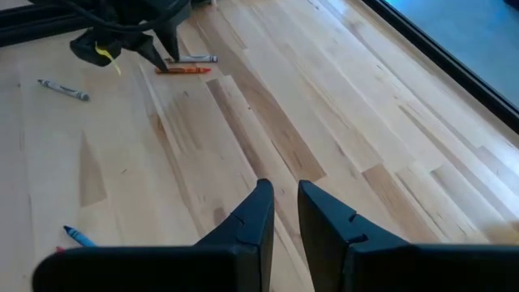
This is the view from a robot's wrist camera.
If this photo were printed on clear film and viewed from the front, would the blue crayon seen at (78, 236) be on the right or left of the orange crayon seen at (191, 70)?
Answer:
Left.
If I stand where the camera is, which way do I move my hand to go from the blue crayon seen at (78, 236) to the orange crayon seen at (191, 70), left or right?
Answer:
Right.
